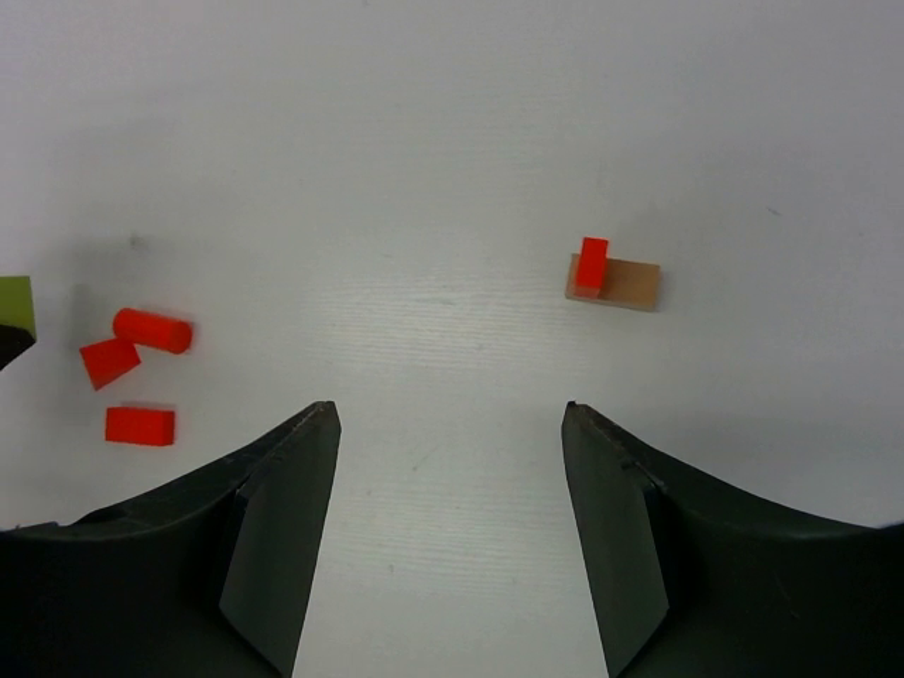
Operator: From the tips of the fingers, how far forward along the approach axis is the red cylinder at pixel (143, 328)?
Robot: approximately 17.5 centimeters
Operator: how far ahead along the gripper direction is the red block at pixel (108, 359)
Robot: approximately 17.0 centimeters
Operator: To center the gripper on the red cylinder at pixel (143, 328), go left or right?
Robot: left
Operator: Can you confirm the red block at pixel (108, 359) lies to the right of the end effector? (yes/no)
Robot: no
